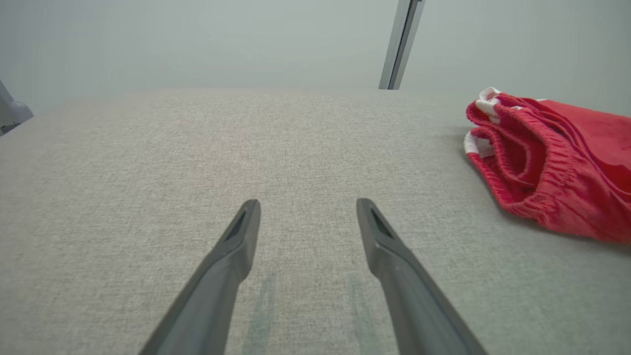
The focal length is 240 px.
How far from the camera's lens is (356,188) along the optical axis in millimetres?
194

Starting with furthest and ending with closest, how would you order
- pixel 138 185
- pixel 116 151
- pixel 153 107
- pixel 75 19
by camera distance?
pixel 75 19, pixel 153 107, pixel 116 151, pixel 138 185

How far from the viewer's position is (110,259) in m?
0.143

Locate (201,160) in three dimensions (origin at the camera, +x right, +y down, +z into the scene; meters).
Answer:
(-0.099, -0.026, 0.212)

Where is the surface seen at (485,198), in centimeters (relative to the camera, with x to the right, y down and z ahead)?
(13.8, 0.7, 19.3)

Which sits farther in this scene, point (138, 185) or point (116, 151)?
point (116, 151)

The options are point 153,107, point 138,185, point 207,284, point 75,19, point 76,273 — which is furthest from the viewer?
point 75,19

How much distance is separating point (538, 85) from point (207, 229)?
1.011 metres

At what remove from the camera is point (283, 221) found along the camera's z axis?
167mm

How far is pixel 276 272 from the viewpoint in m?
0.143

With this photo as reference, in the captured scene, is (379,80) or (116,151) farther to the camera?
(379,80)

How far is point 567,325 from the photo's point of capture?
0.131m

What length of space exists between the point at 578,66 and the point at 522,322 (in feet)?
3.233

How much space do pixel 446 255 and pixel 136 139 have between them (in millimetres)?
288

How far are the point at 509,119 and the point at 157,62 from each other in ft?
2.314

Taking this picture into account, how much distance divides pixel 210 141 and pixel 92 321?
164 millimetres

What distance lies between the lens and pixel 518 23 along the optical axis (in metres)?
0.599

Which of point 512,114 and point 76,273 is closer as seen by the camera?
point 76,273

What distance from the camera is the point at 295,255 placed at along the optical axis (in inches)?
5.93

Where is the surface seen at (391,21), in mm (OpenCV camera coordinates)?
(184, -407, 572)

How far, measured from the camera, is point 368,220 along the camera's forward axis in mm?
90

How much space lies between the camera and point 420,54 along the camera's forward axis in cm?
64.1

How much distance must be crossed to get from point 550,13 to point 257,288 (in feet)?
3.092
